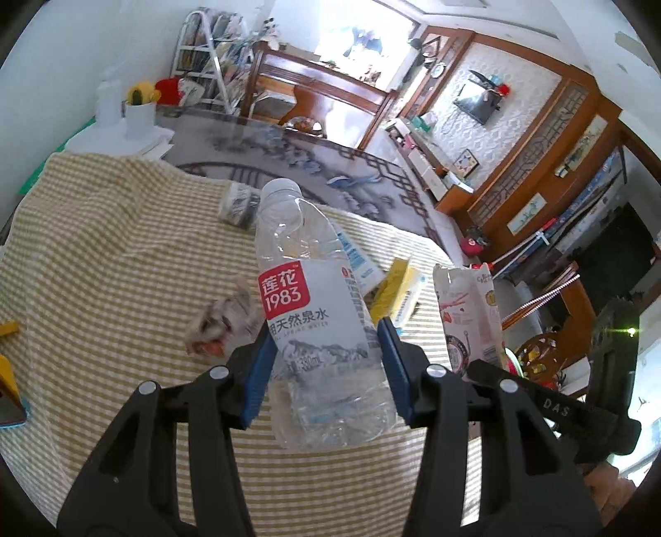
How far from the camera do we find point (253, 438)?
0.614 feet

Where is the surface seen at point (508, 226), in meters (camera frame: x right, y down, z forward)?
(1.739, -0.315, 2.003)

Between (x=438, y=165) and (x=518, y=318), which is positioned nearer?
(x=518, y=318)

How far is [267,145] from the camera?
513 millimetres

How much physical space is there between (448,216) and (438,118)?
1705 millimetres

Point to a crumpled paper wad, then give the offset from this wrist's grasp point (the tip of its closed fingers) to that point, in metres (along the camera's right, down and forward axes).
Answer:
(223, 318), offset (-0.089, 0.016, 0.069)

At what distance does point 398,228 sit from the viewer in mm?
508

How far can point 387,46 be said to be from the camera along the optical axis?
3753mm

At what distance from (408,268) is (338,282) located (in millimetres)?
226

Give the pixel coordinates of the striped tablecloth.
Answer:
[103, 264]

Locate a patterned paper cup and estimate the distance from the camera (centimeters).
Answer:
(242, 205), 31.1 centimeters

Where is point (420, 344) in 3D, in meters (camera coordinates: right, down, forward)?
(0.133, 0.125, 0.340)

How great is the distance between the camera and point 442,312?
20.5cm

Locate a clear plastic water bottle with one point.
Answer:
(314,314)

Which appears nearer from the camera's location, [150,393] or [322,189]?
[150,393]

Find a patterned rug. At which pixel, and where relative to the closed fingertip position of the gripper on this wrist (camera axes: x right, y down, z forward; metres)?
(289, 153), offset (-0.086, -0.268, 0.394)

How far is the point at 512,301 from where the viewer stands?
208.0cm

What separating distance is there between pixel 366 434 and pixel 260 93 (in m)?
1.839

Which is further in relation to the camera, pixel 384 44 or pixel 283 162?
pixel 384 44

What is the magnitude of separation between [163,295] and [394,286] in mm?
272

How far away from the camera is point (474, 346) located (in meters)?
0.180

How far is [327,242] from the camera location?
0.135m
